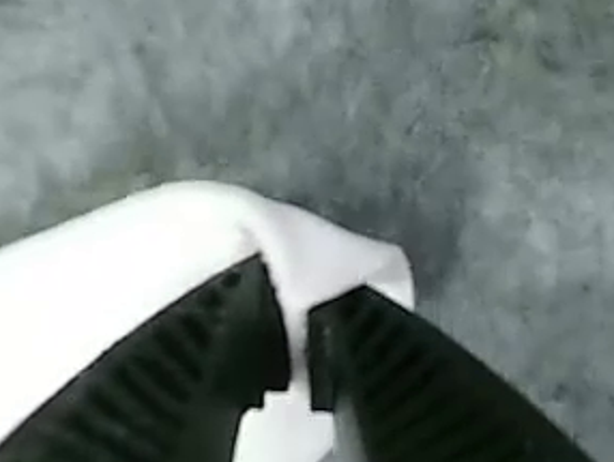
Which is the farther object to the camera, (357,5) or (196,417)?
(357,5)

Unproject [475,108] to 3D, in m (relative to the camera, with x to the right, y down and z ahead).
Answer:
(0.024, -0.017, 0.135)

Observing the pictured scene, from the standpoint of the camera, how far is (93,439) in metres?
0.100

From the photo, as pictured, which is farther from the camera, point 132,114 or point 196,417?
point 132,114

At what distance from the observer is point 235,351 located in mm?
115

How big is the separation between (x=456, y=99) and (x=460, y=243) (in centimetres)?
2.2

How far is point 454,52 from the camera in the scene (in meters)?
0.132

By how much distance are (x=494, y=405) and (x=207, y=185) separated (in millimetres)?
50

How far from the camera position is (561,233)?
141mm

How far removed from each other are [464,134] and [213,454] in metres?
0.057

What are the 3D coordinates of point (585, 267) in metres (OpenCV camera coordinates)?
(0.041, 0.005, 0.143)

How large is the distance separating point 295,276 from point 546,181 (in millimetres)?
41

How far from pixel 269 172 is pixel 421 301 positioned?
3.0 centimetres

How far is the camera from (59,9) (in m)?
0.136

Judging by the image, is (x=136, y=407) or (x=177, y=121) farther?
(x=177, y=121)

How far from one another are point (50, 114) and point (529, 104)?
6.9cm

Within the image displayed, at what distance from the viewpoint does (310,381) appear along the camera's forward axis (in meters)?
0.122

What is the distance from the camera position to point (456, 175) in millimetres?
139

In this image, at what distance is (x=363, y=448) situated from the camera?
0.100 metres

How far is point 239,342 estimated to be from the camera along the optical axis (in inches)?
4.60

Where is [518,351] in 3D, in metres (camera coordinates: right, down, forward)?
(0.032, 0.018, 0.150)
